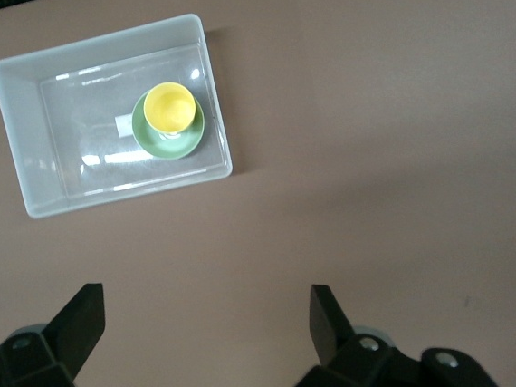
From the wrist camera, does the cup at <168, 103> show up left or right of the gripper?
left
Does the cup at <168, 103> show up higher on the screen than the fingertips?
yes
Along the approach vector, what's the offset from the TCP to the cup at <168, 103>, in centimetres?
~39.1 cm
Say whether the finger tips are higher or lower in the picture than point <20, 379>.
higher
